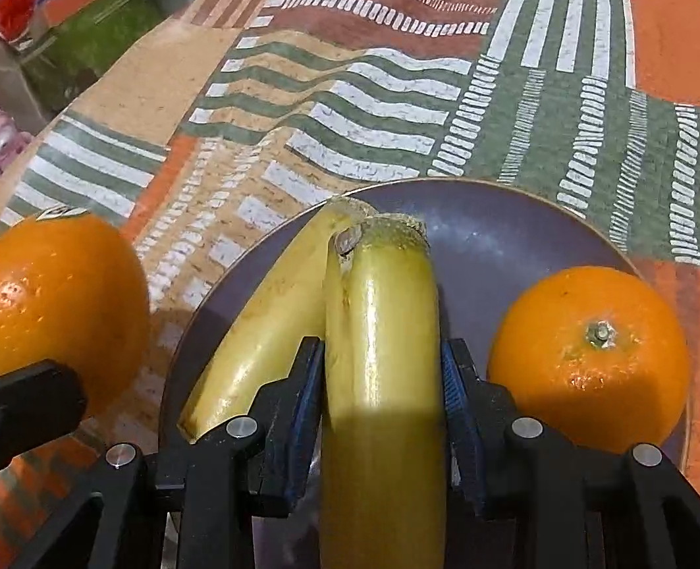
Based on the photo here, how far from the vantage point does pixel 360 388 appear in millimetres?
101

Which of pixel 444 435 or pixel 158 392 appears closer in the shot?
pixel 444 435

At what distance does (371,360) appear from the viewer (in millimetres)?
103

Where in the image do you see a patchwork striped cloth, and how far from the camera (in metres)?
(457,80), 0.224 metres

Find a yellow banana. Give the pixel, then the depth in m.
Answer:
(382,409), 0.098 m

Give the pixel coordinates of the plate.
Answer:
[497, 238]

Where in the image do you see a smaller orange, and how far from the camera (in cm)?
(589, 360), 8.9 cm

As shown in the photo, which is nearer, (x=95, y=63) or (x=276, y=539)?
(x=276, y=539)

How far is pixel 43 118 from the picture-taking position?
1.180 m

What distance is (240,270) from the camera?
0.179 m

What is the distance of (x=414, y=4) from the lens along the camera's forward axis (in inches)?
10.20

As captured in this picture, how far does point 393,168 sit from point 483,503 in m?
0.171

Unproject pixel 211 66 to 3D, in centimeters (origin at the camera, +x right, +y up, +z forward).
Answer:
(-11.4, 17.1, 28.0)

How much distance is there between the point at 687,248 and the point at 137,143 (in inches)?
14.23

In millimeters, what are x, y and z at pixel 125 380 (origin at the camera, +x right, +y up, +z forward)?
(-60, -26, 94)

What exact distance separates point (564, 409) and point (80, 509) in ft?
0.359

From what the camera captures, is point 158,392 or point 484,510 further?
point 158,392

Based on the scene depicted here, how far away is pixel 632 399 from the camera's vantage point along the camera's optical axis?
0.082m

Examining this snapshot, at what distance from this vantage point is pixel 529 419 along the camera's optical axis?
79mm

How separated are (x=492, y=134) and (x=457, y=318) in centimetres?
11.6

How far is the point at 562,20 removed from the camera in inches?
8.83
